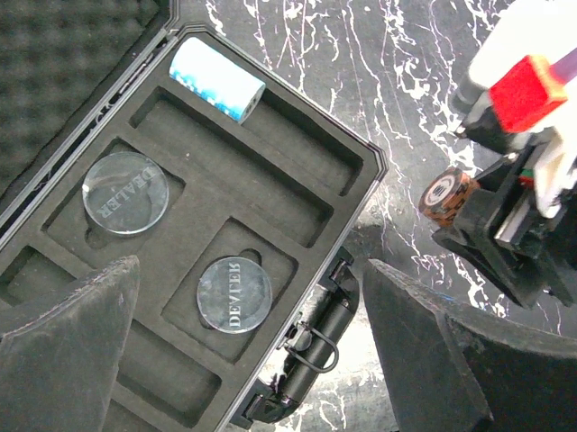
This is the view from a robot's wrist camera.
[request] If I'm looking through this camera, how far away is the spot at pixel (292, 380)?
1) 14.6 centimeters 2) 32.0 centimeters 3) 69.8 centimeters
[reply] 2
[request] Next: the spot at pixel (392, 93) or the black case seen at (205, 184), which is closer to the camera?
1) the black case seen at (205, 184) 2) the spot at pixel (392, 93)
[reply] 1
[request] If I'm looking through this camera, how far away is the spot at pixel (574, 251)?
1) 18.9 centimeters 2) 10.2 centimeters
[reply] 1
